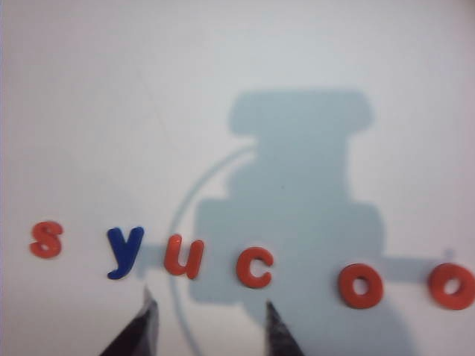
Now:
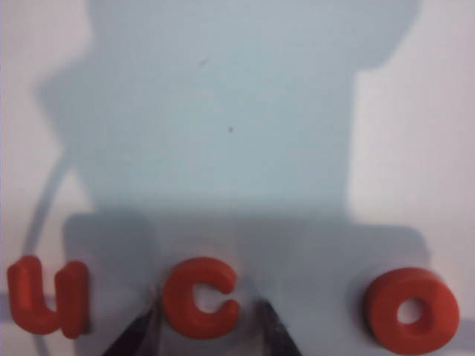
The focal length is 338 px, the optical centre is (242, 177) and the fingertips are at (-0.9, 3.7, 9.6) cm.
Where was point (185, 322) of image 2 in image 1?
[246, 278]
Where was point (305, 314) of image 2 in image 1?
[306, 284]
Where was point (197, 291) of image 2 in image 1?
[253, 263]
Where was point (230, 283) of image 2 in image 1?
[270, 261]
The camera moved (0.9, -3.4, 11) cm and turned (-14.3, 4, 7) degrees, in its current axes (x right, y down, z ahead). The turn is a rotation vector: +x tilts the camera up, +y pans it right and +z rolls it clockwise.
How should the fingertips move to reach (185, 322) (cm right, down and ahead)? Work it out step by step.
In image 1: (246, 278)
Lens distortion: small
With the camera's turn undone = (246, 278) rotated by (14.3, -4, -7) degrees = (229, 191)
Shift in y = 191 - 322 = -131 px
Pixels from centre = 191 - 177 = 14 px
Depth = (focal length * move down - pixels from centre * move ahead) / shift = (338 * (-3.4) - 14 * 11) / (-131) = (-1149.2 - 154) / (-131) = -1303.2 / (-131) = 9.9 cm
Right of the camera = (x - centre x) * depth / focal length = (185 - 242) * 9.9 / 338 = -1.7 cm
Down from the camera = (y - centre y) * depth / focal length = (322 - 177) * 9.9 / 338 = 4.2 cm
Offset = (right, down, depth) - fingertips = (-1.7, 4.2, 9.9) - (-0.9, 3.7, 9.6) = (-0.8, 0.5, 0.3) cm
Between the fingers? yes
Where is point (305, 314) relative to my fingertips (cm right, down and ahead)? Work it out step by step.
In image 1: (306, 284)
Lens distortion: small
With the camera's turn undone = (306, 284) rotated by (14.3, -4, -7) degrees = (286, 189)
Shift in y = 189 - 314 = -125 px
Pixels from centre = 189 - 177 = 12 px
Depth = (focal length * move down - pixels from centre * move ahead) / shift = (338 * (-3.4) - 12 * 11) / (-125) = (-1149.2 - 132) / (-125) = -1281.2 / (-125) = 10.2 cm
Right of the camera = (x - centre x) * depth / focal length = (305 - 242) * 10.2 / 338 = 1.9 cm
Down from the camera = (y - centre y) * depth / focal length = (314 - 177) * 10.2 / 338 = 4.1 cm
Offset = (right, down, depth) - fingertips = (1.9, 4.1, 10.2) - (-0.9, 3.7, 9.6) = (2.8, 0.4, 0.6) cm
Between the fingers? maybe
